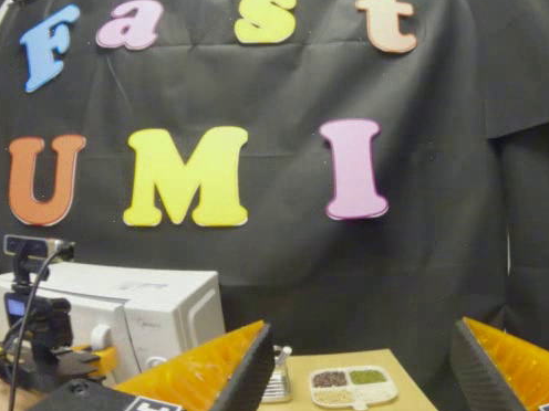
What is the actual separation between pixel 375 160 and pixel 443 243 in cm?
32.5

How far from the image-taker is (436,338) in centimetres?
86.0

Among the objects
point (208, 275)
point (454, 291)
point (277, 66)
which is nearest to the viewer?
point (208, 275)

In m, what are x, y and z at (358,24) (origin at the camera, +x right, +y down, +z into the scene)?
(0.238, -0.650, 0.949)

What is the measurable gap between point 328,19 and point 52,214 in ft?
3.589

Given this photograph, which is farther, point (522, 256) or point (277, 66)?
point (277, 66)

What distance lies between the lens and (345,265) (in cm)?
89.6

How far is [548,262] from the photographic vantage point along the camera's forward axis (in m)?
0.671

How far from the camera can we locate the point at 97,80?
97.1 cm

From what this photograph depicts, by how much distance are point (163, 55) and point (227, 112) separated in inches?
12.77

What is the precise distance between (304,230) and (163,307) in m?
0.503

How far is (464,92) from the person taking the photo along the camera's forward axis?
890mm

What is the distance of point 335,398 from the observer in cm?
53.4

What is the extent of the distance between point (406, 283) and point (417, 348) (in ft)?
0.749

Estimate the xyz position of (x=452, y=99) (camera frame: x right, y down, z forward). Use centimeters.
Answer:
(51.9, -36.0, 90.0)

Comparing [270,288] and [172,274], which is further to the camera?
[270,288]

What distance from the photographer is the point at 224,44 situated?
985 millimetres

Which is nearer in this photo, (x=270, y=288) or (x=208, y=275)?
(x=208, y=275)

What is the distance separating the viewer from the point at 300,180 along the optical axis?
92.2 cm

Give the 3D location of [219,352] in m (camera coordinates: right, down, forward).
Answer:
(-0.024, 0.065, 0.127)

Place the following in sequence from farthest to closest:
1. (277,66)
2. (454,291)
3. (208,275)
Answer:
(277,66)
(454,291)
(208,275)

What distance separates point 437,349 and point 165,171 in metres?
0.964

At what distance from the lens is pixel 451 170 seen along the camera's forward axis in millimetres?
889
